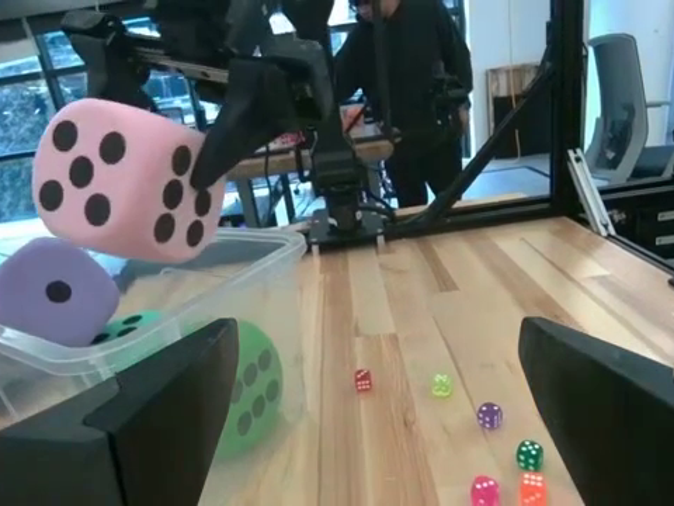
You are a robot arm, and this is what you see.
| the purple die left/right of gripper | left |
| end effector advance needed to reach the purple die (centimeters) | 18.1 |
